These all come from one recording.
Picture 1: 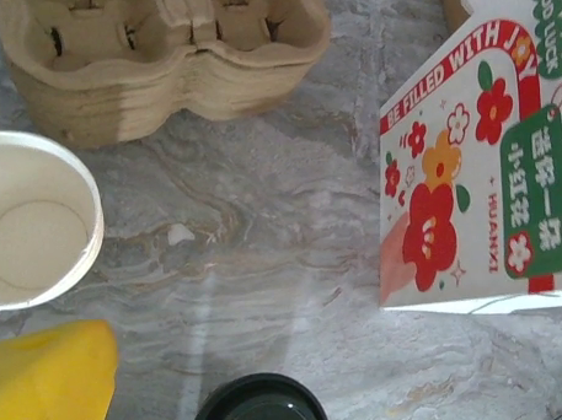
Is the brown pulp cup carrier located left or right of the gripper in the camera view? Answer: Left.
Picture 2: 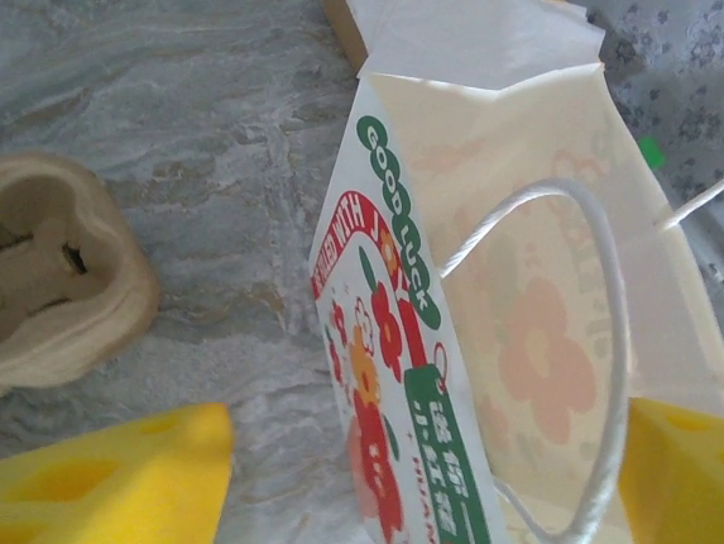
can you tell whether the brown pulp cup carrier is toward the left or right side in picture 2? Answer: Left.
